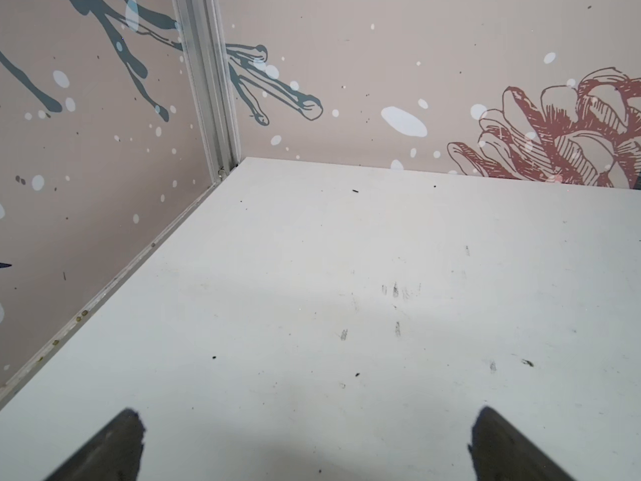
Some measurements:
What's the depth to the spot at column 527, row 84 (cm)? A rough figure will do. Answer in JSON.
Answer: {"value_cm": 40}
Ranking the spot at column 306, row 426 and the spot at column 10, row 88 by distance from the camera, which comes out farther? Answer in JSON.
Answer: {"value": "spot at column 10, row 88"}
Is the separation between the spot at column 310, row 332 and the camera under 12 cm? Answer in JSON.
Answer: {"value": false}
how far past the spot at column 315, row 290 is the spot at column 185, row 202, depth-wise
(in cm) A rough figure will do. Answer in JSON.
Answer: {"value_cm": 19}
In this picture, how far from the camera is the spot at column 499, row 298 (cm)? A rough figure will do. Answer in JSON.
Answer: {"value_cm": 28}
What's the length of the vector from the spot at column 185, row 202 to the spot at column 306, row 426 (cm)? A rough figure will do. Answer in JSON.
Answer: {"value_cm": 37}
